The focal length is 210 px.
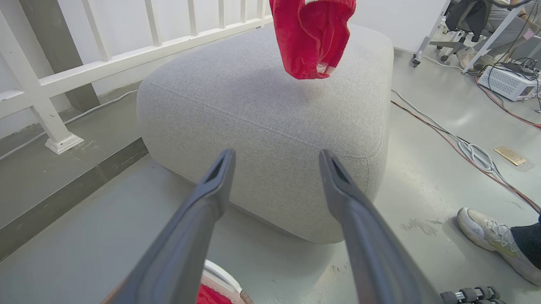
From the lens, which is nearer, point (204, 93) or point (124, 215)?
point (204, 93)

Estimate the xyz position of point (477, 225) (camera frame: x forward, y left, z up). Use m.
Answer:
(0.584, -0.591, -0.210)

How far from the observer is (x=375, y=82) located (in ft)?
1.587

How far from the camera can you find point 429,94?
52.21 inches

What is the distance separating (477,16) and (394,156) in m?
1.902

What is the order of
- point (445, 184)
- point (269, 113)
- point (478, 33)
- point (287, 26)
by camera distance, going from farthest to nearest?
1. point (478, 33)
2. point (445, 184)
3. point (269, 113)
4. point (287, 26)

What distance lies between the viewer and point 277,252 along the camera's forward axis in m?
0.512

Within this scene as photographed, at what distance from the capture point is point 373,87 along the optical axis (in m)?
0.463

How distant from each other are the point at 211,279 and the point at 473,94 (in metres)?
2.026

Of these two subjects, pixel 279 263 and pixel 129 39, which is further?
pixel 129 39

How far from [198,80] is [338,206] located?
1.300 feet

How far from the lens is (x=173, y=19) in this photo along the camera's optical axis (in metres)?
0.892

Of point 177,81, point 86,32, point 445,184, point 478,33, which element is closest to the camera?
point 177,81

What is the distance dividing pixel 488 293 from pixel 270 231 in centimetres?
41.1

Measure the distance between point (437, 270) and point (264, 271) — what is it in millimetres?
433

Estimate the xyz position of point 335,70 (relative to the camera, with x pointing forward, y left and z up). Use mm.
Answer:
(479, -151, 189)

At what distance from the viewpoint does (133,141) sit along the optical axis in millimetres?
608

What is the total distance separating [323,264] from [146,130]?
0.511 meters

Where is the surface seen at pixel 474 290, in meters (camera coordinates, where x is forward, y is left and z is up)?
(0.313, -0.316, -0.215)

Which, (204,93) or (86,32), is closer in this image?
(204,93)

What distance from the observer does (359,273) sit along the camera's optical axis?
65 mm

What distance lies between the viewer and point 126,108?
0.720 metres

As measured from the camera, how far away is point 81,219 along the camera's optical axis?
19.42 inches
